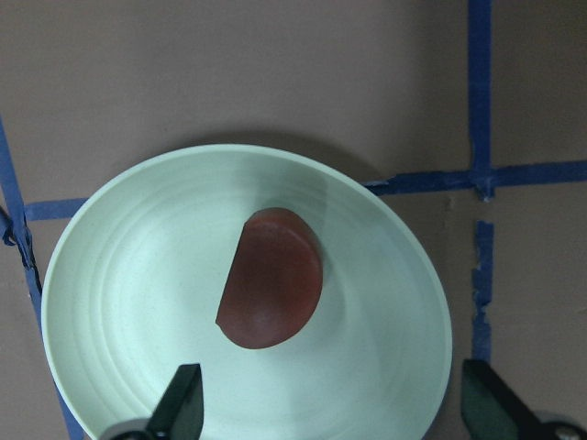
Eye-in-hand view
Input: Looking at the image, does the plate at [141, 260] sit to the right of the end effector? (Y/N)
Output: N.
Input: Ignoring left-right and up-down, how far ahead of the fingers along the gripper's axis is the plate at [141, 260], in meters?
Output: About 0.063 m.
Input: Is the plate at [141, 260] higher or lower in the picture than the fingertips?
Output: Higher.
